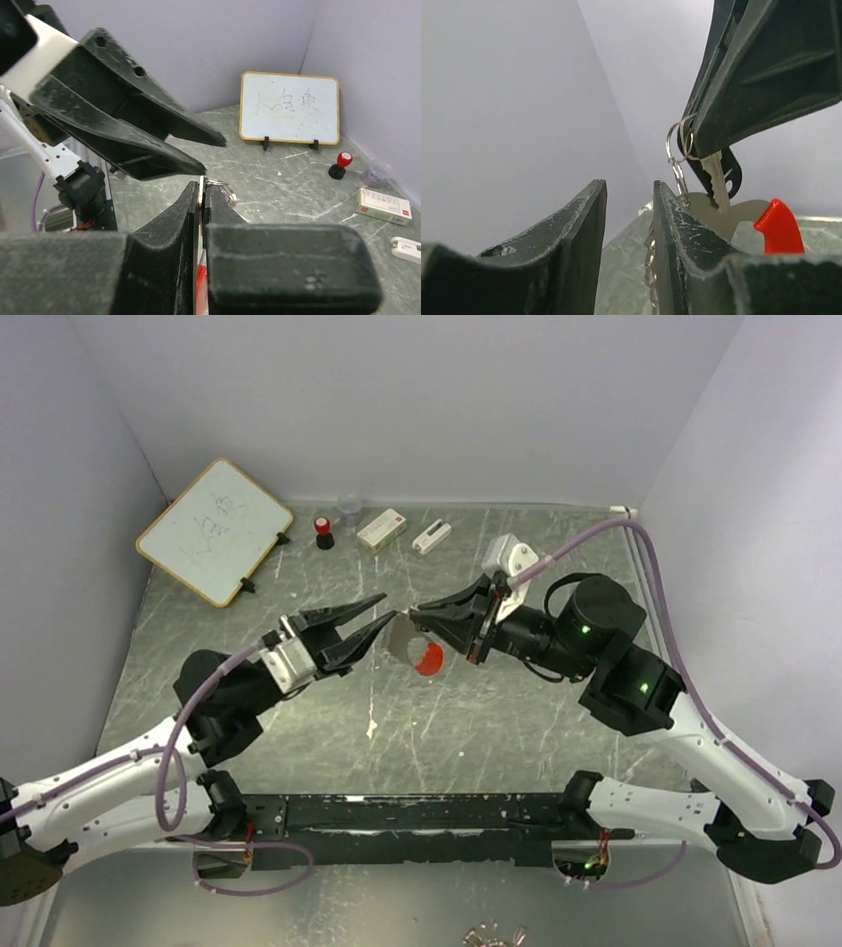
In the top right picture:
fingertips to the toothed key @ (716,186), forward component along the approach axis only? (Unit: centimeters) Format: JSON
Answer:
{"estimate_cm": 1.0}
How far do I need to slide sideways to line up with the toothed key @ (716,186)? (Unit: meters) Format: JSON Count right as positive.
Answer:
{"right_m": 0.032}
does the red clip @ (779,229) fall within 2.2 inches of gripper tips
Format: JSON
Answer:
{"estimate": false}
